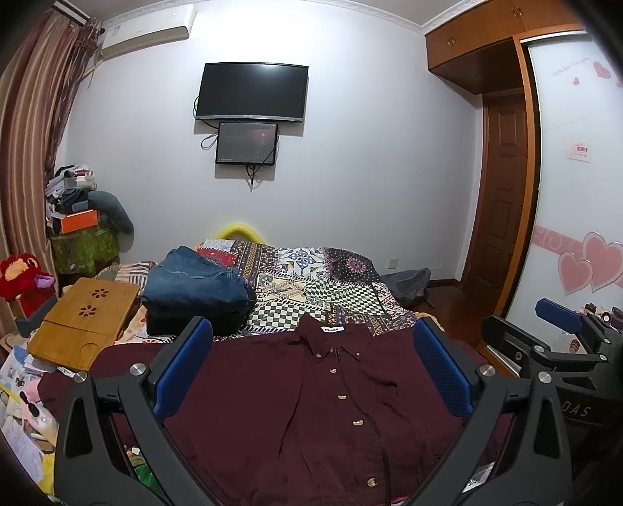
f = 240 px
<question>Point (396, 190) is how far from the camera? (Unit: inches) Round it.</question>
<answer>69 in.</answer>
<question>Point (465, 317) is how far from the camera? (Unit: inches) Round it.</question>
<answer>63 in.</answer>
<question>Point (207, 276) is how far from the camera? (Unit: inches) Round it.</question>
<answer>22 in.</answer>
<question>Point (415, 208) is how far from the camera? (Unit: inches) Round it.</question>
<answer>73 in.</answer>
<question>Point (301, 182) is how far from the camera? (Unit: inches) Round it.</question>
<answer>63 in.</answer>
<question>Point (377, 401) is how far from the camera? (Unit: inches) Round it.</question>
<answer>12 in.</answer>
